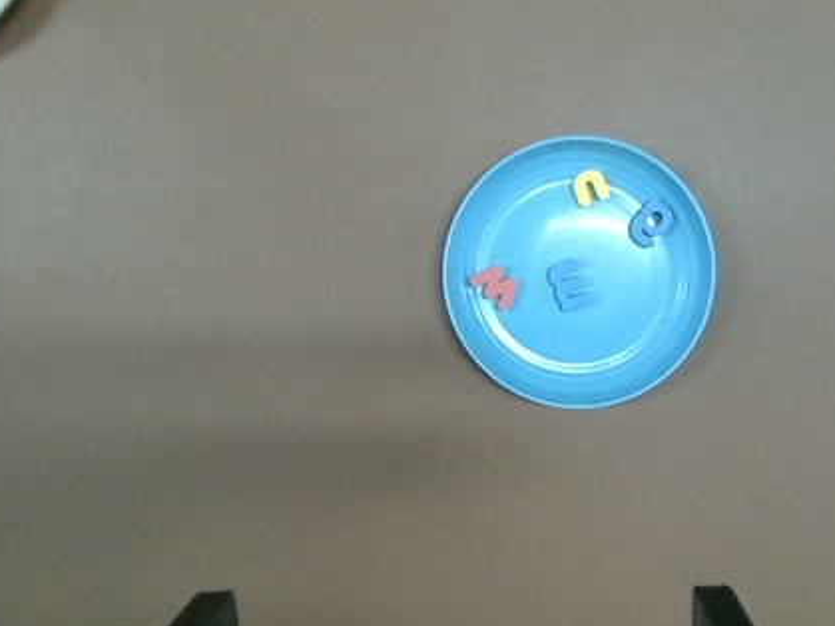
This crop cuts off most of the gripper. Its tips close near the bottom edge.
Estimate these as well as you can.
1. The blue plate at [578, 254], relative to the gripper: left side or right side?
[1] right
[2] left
[1] right
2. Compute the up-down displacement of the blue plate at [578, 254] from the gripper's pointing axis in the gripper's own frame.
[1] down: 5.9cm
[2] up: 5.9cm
[2] up: 5.9cm
